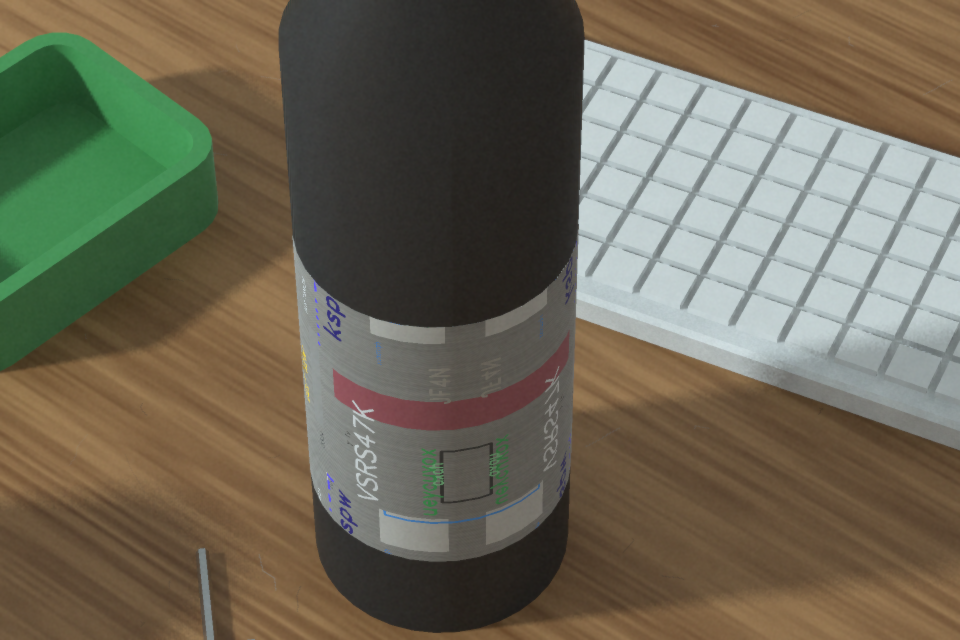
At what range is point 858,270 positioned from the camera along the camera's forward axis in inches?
40.91

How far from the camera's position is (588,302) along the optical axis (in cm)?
103.5

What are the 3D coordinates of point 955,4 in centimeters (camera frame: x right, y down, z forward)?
(19.6, -13.0, 116.2)

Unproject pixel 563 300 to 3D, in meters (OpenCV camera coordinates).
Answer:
(0.026, -0.006, 0.863)

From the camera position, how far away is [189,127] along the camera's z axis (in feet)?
3.495

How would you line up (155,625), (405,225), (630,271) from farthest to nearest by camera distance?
1. (630,271)
2. (155,625)
3. (405,225)

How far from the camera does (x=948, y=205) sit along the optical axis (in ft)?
3.482

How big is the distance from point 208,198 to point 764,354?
0.221 m

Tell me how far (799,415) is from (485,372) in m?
0.197

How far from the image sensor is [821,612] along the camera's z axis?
0.956 meters

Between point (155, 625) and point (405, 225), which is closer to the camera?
point (405, 225)

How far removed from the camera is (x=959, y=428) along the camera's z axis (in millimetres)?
994

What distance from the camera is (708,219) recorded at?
1.057m

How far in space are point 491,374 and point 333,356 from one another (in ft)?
0.163

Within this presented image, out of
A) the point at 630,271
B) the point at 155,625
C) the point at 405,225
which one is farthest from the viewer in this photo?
the point at 630,271

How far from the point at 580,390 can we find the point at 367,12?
28.3cm

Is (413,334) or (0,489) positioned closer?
(413,334)

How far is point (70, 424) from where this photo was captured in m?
1.013

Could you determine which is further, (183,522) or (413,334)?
(183,522)

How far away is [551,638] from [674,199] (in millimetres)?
197

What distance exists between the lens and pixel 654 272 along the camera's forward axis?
3.408ft

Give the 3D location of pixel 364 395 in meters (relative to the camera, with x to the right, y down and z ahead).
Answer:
(-0.036, 0.023, 0.868)

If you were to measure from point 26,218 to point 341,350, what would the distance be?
259 millimetres
